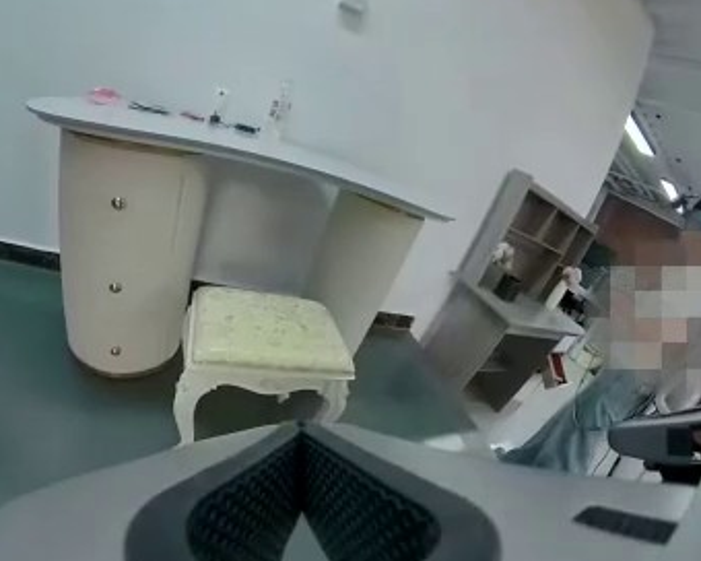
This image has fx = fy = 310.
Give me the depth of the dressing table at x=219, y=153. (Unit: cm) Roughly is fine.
54cm
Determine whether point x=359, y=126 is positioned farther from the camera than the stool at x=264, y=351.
Yes
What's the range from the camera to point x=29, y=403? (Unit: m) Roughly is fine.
0.52m
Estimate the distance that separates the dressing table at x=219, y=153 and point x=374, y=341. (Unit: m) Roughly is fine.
1.20m
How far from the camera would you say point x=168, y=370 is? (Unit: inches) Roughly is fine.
34in
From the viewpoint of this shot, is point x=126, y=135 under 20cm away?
No
